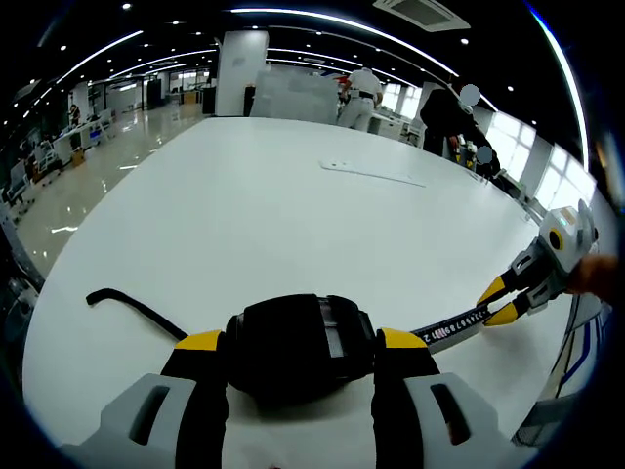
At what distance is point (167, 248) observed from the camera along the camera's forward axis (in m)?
0.204

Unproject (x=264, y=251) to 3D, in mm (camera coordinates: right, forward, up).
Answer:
(-50, 229, -16)

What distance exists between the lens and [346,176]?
1.412 feet

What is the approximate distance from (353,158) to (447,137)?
1.097 metres

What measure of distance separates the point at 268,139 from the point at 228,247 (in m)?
0.460

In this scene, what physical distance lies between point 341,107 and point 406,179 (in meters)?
2.658

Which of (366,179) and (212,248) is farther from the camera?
(366,179)

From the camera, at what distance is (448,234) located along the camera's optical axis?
33.3cm

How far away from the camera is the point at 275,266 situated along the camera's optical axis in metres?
0.216

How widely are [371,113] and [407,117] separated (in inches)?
124.66

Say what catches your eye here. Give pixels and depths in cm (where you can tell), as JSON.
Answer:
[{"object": "black cable", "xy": [142, 309]}, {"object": "black tape measure case", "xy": [298, 342], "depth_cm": 7.8}, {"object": "table", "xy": [264, 215], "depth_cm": 27.9}]

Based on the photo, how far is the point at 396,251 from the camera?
26.6 centimetres

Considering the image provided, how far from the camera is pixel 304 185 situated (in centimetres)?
36.5

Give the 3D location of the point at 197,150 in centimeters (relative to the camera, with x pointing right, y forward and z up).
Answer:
(-28.5, 44.4, 22.3)

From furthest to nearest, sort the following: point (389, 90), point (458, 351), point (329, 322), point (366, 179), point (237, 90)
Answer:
point (389, 90)
point (237, 90)
point (366, 179)
point (458, 351)
point (329, 322)

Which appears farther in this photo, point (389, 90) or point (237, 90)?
point (389, 90)

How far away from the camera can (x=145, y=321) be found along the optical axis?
0.132 m

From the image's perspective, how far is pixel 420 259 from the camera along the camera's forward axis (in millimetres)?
262
